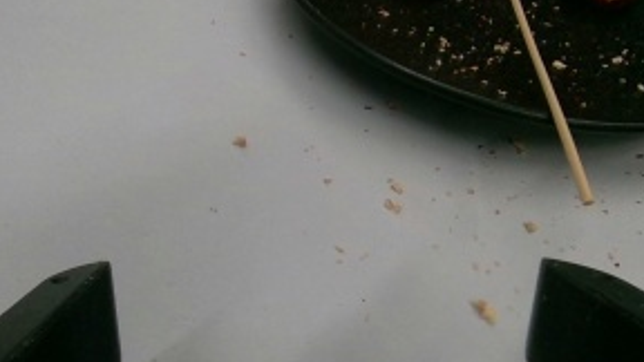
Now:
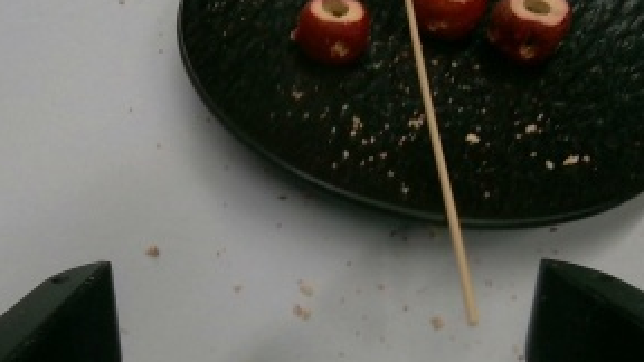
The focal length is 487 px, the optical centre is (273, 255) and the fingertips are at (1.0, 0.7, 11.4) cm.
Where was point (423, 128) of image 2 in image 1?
[509, 52]
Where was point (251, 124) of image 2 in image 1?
[346, 26]
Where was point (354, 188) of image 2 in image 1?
[453, 85]
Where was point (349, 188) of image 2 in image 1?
[448, 83]
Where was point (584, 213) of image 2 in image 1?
out of view
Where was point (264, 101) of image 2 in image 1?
[355, 13]
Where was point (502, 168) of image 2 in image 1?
[592, 89]
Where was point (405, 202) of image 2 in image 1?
[505, 100]
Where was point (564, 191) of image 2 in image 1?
out of view
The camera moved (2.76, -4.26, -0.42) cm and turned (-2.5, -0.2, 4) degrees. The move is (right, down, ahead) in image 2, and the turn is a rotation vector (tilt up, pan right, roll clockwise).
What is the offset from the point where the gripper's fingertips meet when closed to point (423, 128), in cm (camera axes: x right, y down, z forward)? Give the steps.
Match in image 1: (509, 52)
Lens distortion: small
Corrected for the turn = (509, 52) rotated by (2.5, 0.2, -4) degrees = (500, 10)
Disparity in y = 10 - 128 = -118 px
Pixels from centre = 10 - 255 = -245 px
Depth = (focal length * move down - pixels from centre * move ahead) / disparity = (487 * (-4.26) - (-245) * (-0.42)) / (-118) = (-2074.62 - 102.9) / (-118) = -2177.52 / (-118) = 18.5 cm
Right of the camera = (x - centre x) * depth / focal length = (423 - 273) * 18.5 / 487 = 5.7 cm
Down from the camera = (y - centre y) * depth / focal length = (128 - 255) * 18.5 / 487 = -4.8 cm
Offset = (right, down, depth) - fingertips = (5.7, -4.8, 18.5) - (1.0, 0.7, 11.4) = (4.7, -5.5, 7.1) cm
Would the fingertips close on that exact spot? no
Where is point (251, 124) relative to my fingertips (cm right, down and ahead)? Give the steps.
Match in image 1: (346, 26)
Lens distortion: small
Corrected for the turn = (346, 26) rotated by (2.5, 0.2, -4) degrees = (332, -5)
Disparity in y = -5 - 124 = -129 px
Pixels from centre = -5 - 255 = -260 px
Depth = (focal length * move down - pixels from centre * move ahead) / disparity = (487 * (-4.26) - (-260) * (-0.42)) / (-129) = (-2074.62 - 109.2) / (-129) = -2183.82 / (-129) = 16.9 cm
Right of the camera = (x - centre x) * depth / focal length = (251 - 273) * 16.9 / 487 = -0.8 cm
Down from the camera = (y - centre y) * depth / focal length = (124 - 255) * 16.9 / 487 = -4.5 cm
Offset = (right, down, depth) - fingertips = (-0.8, -4.5, 16.9) - (1.0, 0.7, 11.4) = (-1.8, -5.2, 5.5) cm
Would the fingertips close on that exact spot? no
